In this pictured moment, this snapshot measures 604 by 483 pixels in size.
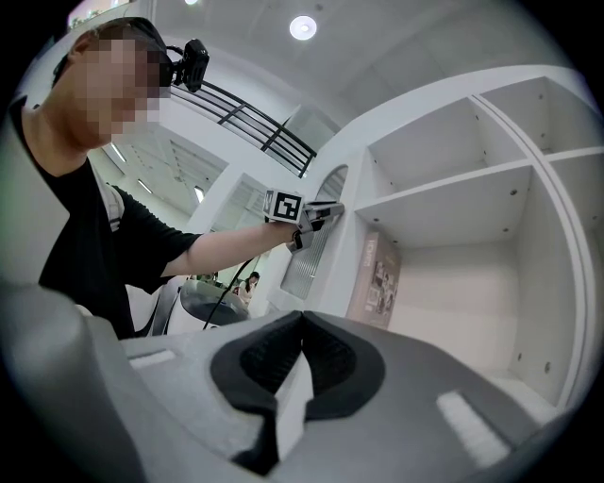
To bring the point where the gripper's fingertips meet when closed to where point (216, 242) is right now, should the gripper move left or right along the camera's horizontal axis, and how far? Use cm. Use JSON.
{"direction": "left", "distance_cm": 18.6}

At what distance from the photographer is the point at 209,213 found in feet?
4.63

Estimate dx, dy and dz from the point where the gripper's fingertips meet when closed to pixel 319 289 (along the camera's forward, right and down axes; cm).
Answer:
(20.7, 4.7, 5.8)

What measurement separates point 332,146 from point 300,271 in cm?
200.6

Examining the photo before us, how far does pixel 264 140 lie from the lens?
2.07 meters

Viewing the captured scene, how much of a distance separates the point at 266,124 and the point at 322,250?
273.5 cm

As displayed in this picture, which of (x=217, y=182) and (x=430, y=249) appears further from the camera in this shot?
(x=217, y=182)

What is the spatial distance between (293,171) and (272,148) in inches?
20.51

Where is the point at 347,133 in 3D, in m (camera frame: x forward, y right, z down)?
(1.551, 0.598, -1.402)

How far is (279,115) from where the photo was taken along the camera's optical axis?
7.992ft

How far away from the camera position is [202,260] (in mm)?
283

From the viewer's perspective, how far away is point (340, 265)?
32.2 cm

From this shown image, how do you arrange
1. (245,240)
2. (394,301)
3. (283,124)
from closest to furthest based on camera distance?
(245,240)
(394,301)
(283,124)

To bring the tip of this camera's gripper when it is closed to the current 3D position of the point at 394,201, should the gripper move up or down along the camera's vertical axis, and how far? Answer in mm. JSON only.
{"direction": "up", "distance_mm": 140}

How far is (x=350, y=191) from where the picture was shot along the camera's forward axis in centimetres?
39.8

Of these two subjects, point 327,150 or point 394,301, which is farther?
point 327,150

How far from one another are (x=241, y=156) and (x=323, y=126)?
2571 millimetres

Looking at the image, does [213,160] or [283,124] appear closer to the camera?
[213,160]

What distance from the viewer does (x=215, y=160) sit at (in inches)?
62.63

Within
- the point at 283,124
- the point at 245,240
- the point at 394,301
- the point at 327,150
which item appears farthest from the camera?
the point at 283,124

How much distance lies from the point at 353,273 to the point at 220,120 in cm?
271.2

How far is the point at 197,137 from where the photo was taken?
1.35 metres

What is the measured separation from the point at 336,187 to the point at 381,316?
460mm

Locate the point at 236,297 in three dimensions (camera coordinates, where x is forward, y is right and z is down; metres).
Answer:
(1.079, -0.547, 0.475)

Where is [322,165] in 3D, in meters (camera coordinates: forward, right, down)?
(1.671, 0.258, -0.956)

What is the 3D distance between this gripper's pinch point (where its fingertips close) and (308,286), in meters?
0.27

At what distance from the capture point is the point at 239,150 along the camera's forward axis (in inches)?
63.48
